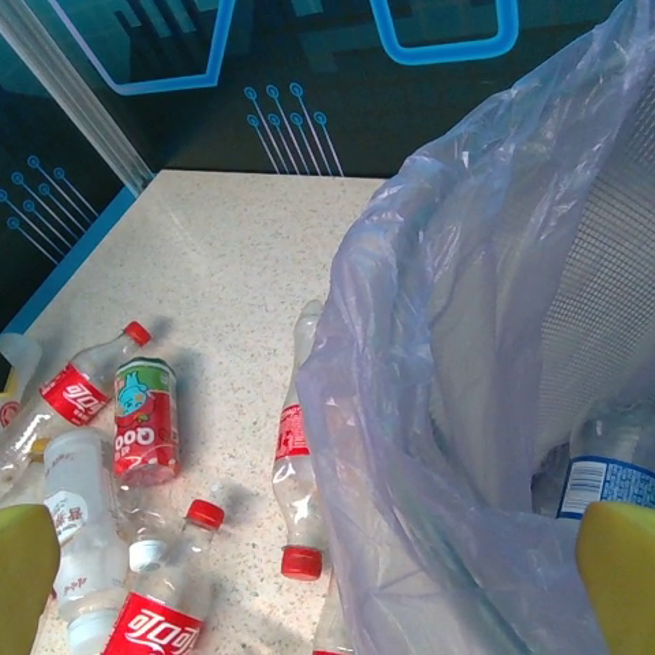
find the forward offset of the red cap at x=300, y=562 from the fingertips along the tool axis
20.1 cm
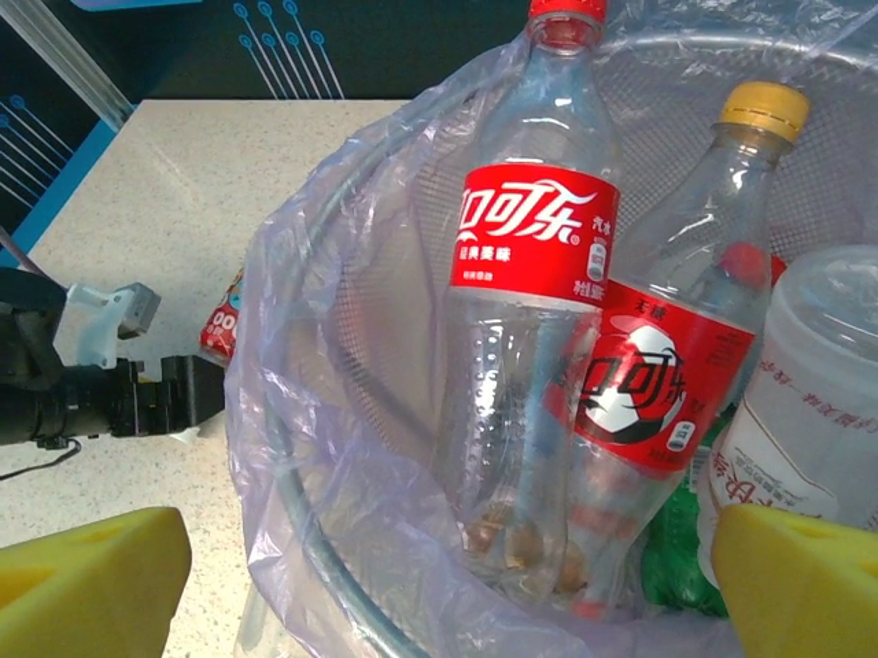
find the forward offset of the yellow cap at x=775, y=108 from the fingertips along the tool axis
15.1 cm
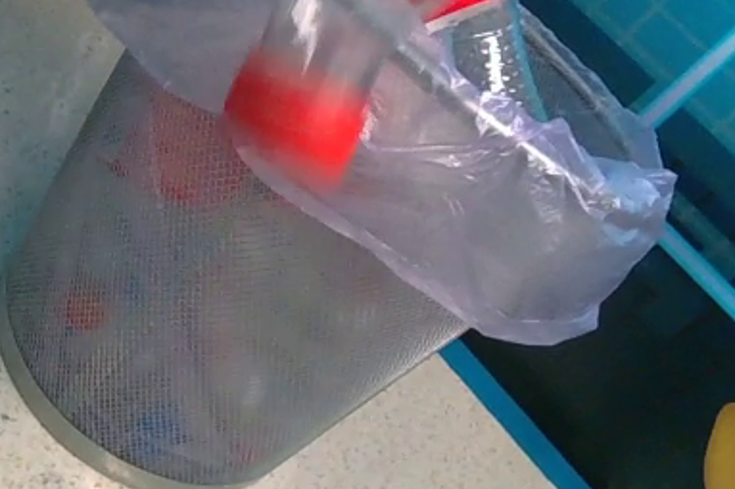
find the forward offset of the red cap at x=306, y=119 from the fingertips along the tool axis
15.3 cm
